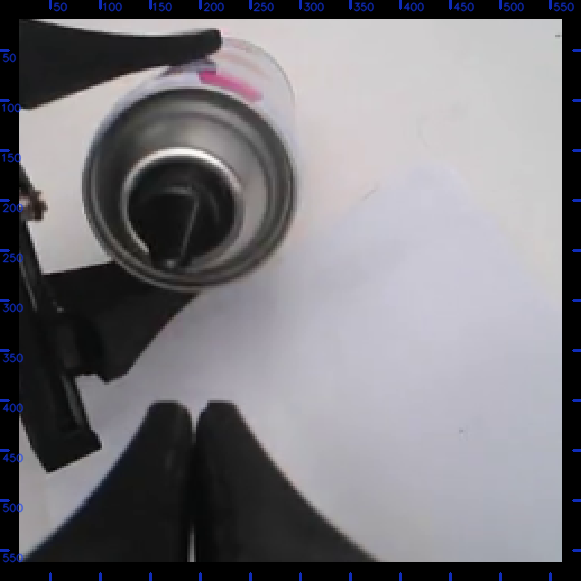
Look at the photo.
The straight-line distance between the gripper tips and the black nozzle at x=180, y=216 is four inches.
